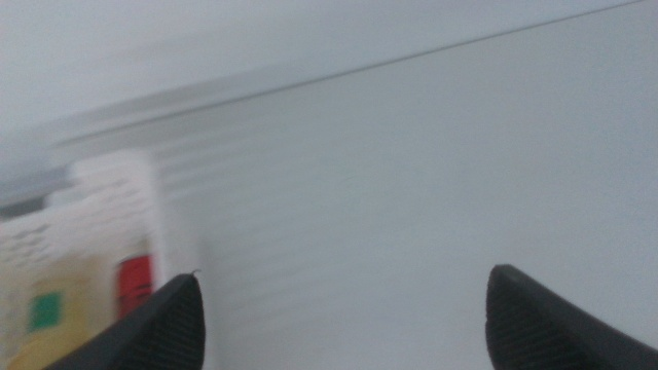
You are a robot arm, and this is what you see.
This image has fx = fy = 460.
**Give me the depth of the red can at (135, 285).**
38.7 centimetres

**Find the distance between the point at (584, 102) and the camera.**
46.9 centimetres

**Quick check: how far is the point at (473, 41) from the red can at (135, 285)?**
41.8 centimetres

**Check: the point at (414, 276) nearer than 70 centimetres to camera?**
yes

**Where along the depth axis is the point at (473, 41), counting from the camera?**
51.2 centimetres

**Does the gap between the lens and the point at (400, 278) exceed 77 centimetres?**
no

